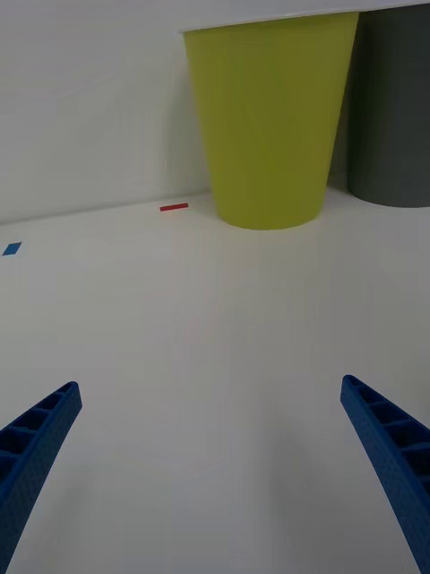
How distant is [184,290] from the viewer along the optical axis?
0.367 m

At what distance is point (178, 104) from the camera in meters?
0.513

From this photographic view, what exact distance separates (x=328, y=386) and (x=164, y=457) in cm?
12.0

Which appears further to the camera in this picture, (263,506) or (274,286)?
(274,286)

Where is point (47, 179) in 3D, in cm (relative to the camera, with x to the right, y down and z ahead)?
(-25.7, -16.9, 54.3)

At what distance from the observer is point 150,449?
21.5 centimetres

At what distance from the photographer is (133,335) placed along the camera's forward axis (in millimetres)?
313

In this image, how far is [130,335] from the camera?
313 mm

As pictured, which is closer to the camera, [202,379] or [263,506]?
[263,506]

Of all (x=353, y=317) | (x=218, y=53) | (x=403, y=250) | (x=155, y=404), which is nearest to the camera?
(x=155, y=404)

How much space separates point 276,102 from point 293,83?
0.024 m

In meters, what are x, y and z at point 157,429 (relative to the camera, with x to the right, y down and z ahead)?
(-0.037, 0.091, 0.228)

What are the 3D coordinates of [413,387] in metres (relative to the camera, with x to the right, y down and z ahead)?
(0.136, 0.067, 0.237)

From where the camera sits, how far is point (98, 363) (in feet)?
0.940

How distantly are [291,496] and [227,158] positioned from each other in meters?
0.366

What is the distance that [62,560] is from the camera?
0.549 feet

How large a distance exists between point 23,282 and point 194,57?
0.318m

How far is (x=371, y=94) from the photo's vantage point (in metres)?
0.447

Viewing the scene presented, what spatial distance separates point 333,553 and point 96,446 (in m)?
0.144

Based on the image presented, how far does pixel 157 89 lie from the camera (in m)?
0.498

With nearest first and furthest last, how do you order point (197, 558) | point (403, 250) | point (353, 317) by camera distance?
point (197, 558) < point (353, 317) < point (403, 250)

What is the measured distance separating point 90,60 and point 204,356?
1.420 ft

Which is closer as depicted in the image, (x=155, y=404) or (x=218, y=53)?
(x=155, y=404)
